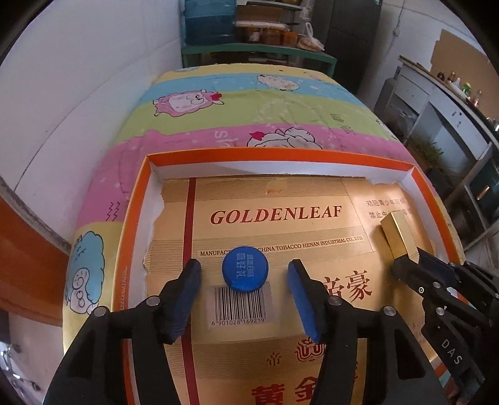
Input: Jaw opening for the blue bottle cap, in cm? No need to be exact.
Output: 3cm.
